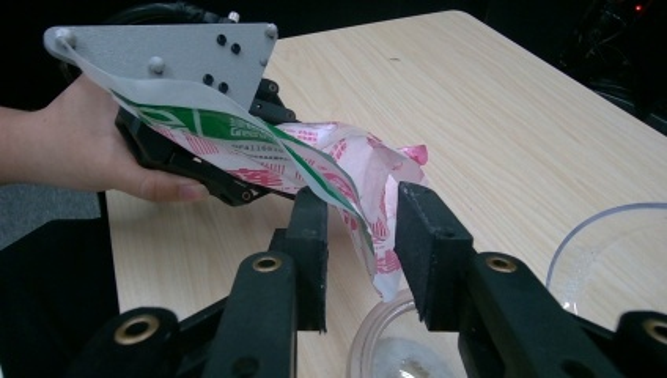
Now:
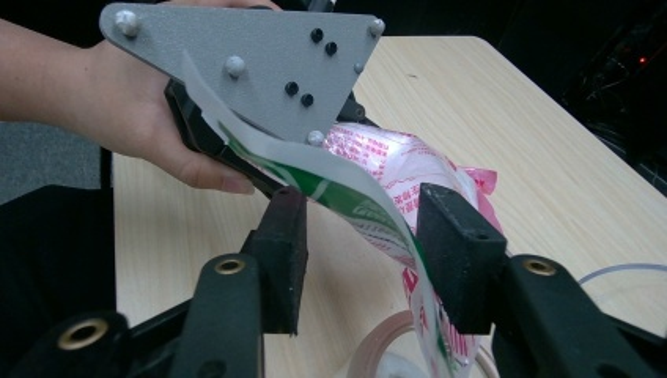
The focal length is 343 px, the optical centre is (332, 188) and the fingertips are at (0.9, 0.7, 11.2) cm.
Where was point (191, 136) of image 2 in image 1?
[143, 153]
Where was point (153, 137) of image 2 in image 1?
[111, 164]
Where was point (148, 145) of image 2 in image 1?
[108, 171]
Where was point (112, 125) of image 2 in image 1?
[73, 161]
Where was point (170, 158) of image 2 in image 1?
[128, 177]
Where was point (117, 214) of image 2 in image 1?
[112, 233]
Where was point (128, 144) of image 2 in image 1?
[89, 174]
